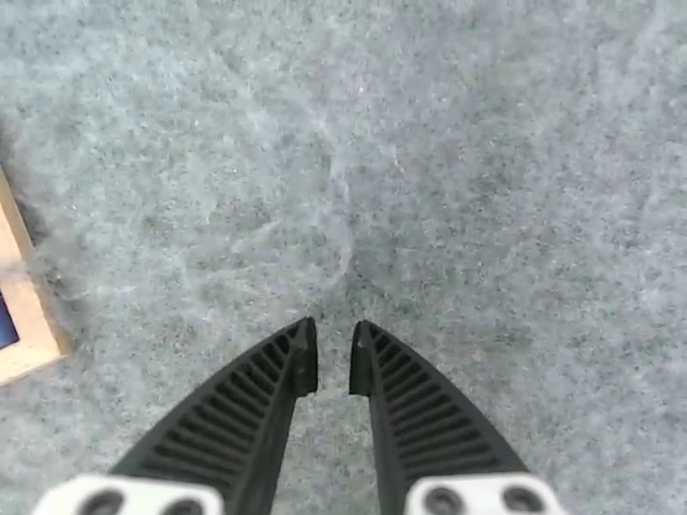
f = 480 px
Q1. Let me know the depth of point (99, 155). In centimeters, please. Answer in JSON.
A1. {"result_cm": 16.6}

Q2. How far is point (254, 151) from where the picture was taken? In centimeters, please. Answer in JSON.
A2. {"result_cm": 16.9}

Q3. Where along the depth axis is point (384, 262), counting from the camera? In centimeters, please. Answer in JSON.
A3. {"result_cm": 16.7}

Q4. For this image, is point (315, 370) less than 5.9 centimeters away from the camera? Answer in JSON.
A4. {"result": false}

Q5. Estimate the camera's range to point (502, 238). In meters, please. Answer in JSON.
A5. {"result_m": 0.170}

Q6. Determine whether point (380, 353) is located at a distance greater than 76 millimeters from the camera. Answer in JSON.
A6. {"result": true}

